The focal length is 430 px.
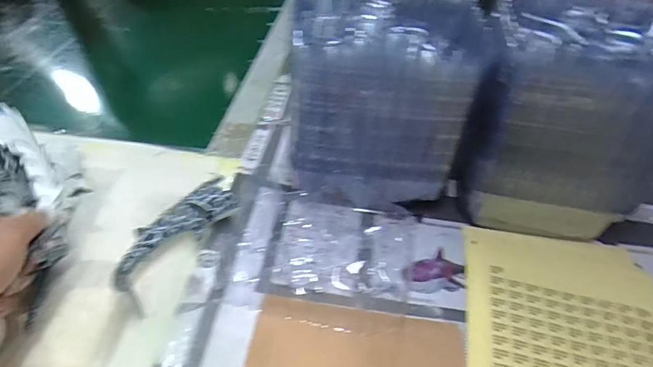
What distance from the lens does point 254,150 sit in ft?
2.006

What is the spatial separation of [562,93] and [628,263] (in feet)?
0.841

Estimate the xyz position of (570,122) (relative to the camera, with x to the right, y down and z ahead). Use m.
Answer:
(0.240, -0.060, 0.417)

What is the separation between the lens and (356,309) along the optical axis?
0.444m

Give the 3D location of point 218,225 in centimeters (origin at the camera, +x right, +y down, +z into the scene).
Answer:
(-12.4, 4.8, 49.3)

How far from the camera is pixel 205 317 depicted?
1.376 feet

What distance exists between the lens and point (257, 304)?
43.2 centimetres

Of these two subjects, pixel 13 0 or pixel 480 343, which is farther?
pixel 13 0

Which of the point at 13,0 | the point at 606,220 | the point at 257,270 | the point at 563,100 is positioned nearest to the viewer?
the point at 563,100

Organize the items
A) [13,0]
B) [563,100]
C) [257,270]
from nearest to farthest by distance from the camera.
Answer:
[563,100] → [257,270] → [13,0]

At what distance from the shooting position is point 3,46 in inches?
32.27

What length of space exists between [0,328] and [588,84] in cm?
57.2

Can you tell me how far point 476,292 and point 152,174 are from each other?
1.405 feet

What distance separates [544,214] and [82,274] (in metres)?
0.521

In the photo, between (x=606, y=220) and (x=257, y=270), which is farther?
(x=606, y=220)

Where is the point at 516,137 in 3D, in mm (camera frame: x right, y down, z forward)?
(197, -47, 439)

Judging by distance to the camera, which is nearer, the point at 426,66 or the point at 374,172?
the point at 426,66

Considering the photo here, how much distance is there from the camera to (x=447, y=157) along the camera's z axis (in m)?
0.482

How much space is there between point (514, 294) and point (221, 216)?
1.116 ft

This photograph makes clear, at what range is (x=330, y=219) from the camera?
1.741 feet

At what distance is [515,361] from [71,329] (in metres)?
0.428

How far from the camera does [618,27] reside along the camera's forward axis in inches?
18.99

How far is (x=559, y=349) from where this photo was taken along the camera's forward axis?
422mm
